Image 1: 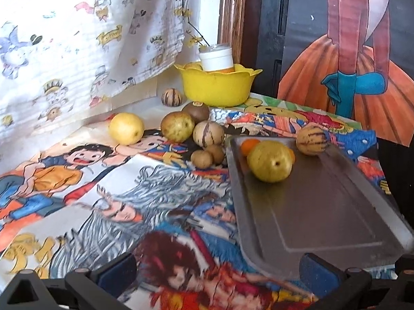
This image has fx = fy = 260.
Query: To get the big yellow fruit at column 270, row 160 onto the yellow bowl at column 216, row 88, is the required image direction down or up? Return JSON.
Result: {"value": "up"}
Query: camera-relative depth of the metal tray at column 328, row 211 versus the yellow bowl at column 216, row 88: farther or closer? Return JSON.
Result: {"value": "closer"}
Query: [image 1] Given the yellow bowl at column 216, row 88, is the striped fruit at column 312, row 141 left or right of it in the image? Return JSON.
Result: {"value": "right"}
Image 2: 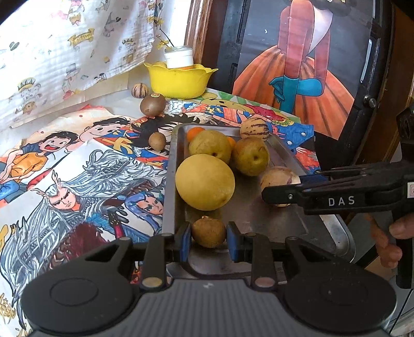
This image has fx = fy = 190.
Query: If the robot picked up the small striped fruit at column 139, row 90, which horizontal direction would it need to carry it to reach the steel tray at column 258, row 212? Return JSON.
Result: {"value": "right"}
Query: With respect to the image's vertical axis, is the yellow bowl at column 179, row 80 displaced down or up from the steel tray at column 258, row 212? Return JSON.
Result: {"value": "up"}
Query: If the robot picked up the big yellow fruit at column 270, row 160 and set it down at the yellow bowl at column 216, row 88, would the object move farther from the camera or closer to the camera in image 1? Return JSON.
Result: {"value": "farther"}
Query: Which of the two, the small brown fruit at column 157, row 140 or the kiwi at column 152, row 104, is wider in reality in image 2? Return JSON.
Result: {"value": "kiwi"}
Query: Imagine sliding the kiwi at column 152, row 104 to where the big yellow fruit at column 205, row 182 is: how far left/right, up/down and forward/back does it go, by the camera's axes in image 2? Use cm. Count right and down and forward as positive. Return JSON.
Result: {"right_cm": 11.3, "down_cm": 15.9, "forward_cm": -19.4}
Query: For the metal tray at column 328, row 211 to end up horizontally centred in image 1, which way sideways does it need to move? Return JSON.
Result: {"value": "left"}
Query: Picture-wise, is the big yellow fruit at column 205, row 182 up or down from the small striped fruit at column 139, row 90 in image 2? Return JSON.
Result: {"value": "down"}
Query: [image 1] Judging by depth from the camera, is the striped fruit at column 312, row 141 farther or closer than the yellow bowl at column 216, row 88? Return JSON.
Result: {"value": "closer"}
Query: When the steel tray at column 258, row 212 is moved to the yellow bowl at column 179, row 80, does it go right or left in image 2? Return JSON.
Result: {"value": "left"}
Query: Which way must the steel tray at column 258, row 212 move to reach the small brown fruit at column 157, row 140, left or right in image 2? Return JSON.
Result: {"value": "left"}
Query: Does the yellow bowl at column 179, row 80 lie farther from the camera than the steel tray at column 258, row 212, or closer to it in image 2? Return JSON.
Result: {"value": "farther"}
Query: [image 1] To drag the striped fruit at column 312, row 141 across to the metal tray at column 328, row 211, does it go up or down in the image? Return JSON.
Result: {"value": "down"}
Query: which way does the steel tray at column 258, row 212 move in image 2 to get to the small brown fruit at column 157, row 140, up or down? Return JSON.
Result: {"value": "up"}
